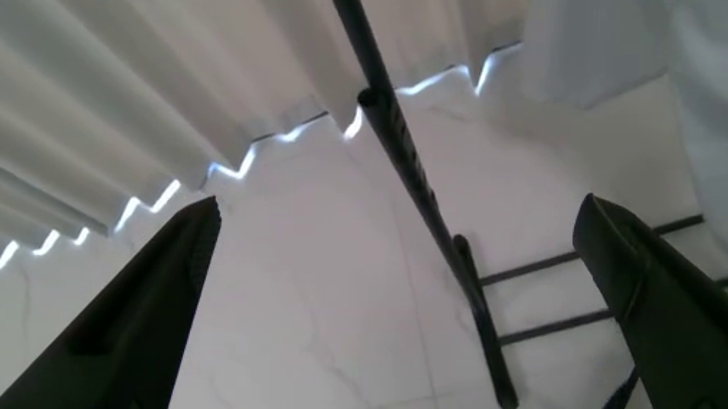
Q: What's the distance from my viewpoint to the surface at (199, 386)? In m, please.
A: 1.22 m
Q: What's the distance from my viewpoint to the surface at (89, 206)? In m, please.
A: 1.53 m
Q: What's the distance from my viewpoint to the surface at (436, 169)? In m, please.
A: 1.31 m
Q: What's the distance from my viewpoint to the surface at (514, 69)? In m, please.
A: 1.38 m
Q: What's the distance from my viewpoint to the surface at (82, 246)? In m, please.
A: 1.61 m
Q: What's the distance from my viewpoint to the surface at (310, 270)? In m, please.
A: 1.29 m
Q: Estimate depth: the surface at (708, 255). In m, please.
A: 0.98 m
